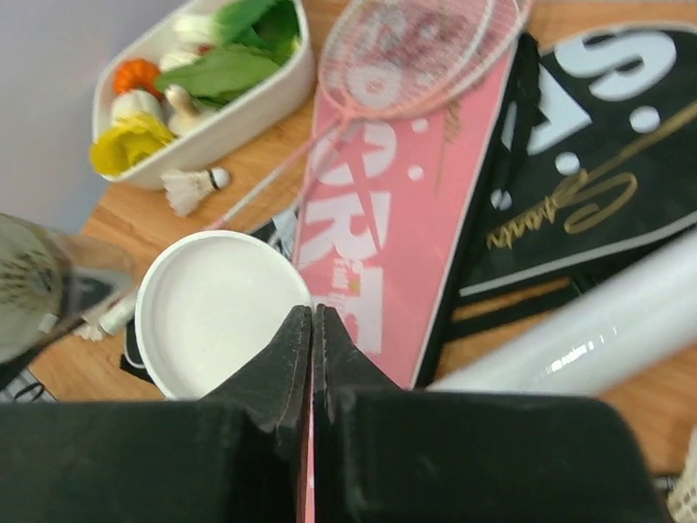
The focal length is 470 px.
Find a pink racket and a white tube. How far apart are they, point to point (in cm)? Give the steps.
Pink racket: at (411, 50), depth ≈ 54.9 cm
White tube: at (639, 316), depth ≈ 32.3 cm
Offset in the image plane ≈ 30.7 cm
Depth offset = 54.9 - 32.3 = 22.6 cm
Distance = sqrt(offset in the image plane^2 + depth offset^2) = sqrt(30.7^2 + 22.6^2) = 38.1 cm
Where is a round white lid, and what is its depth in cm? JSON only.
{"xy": [216, 312], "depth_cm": 16.0}
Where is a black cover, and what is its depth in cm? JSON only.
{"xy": [618, 131], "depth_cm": 42.2}
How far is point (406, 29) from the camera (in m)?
0.566
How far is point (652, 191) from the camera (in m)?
0.385
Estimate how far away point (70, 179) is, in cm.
78.4
